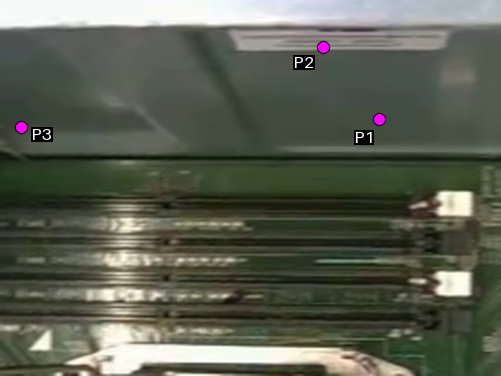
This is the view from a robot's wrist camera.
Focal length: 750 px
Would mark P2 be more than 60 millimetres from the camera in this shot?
Yes
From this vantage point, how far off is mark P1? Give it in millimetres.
Approx. 164 millimetres
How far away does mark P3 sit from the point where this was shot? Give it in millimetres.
Approx. 186 millimetres
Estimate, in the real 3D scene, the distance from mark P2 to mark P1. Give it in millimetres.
Approx. 55 millimetres
